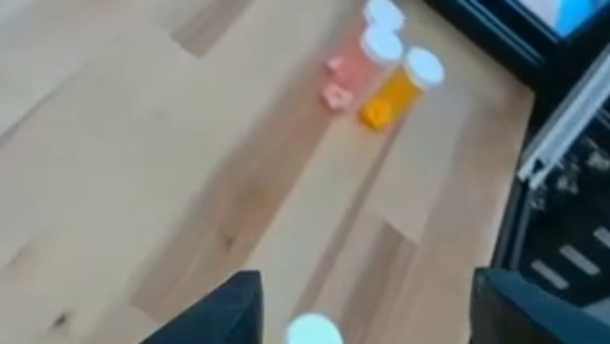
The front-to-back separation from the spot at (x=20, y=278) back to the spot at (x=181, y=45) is 112 mm.
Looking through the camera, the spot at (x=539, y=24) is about 565 mm away.
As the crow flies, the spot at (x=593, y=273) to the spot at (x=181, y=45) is 496 mm.
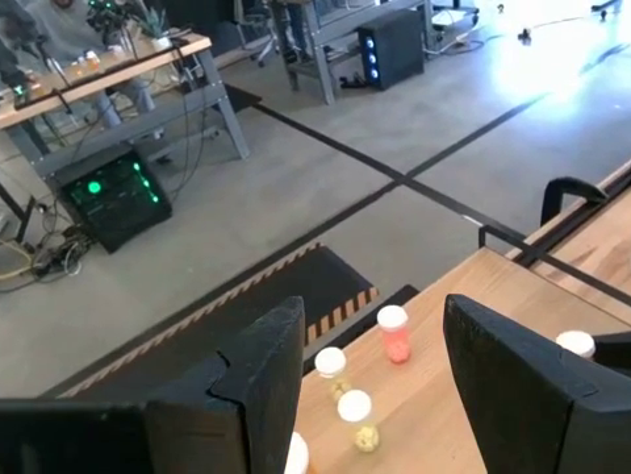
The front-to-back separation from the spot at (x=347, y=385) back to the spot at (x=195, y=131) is 2646 mm.
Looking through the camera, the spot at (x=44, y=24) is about 2691 mm away.
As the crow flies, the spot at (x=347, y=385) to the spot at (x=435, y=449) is 100 mm.
